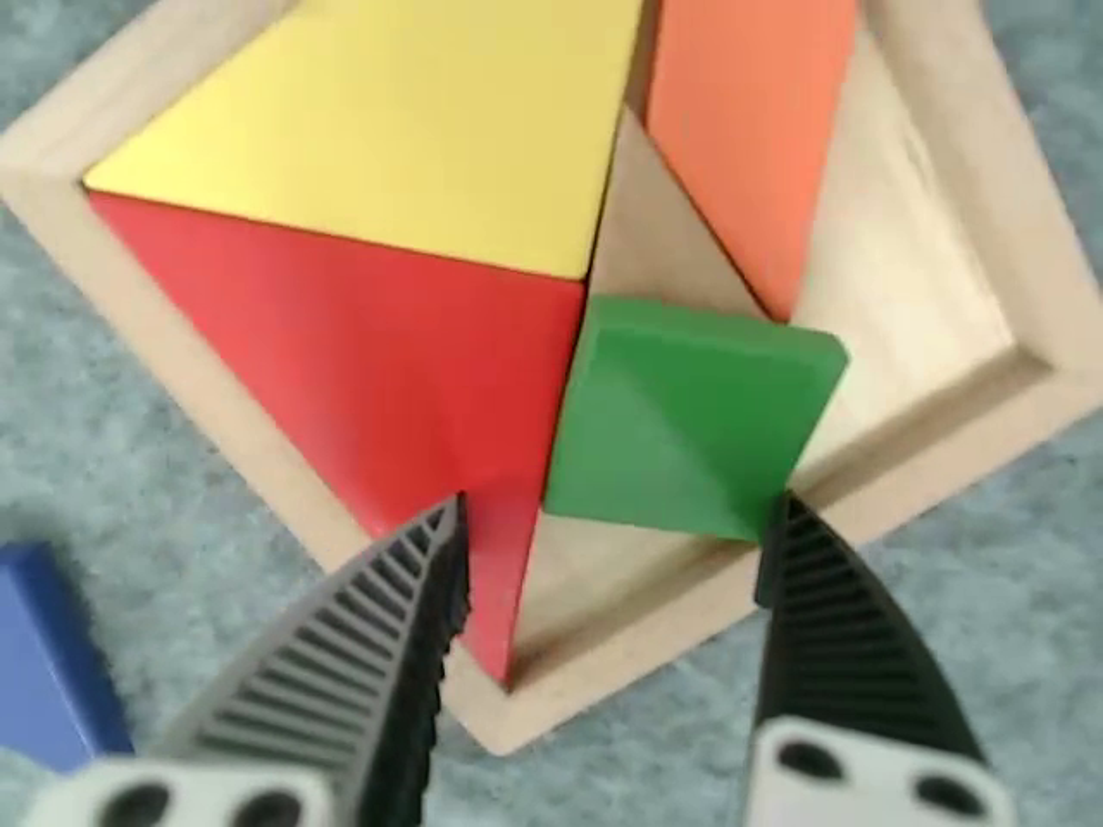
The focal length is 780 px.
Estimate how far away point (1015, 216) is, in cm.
11.4
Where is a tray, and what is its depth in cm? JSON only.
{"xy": [931, 445], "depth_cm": 12.5}
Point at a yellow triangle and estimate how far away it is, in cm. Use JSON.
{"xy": [398, 140], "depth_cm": 10.5}
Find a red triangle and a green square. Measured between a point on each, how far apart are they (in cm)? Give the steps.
Red triangle: at (347, 362), depth ≈ 11.4 cm
Green square: at (690, 416), depth ≈ 11.1 cm
Difference across the image ≈ 5.0 cm
Depth difference = 11.4 - 11.1 = 0.3 cm
Distance = √(difference across the image² + depth difference²) = √(5.0² + 0.3²) = 5.0 cm
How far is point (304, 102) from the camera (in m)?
0.103
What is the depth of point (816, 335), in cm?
10.9
